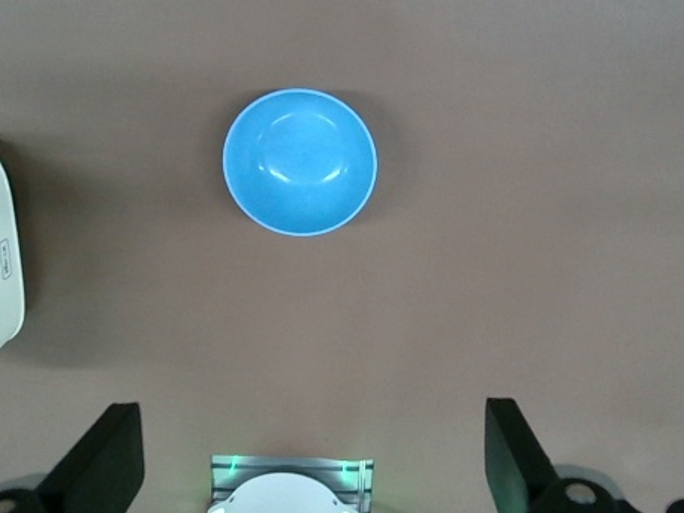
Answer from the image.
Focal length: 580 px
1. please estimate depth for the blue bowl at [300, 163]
546 millimeters
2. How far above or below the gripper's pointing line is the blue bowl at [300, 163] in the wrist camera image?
55 millimeters up
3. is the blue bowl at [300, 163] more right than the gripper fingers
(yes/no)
no
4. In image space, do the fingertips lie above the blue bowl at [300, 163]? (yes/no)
no
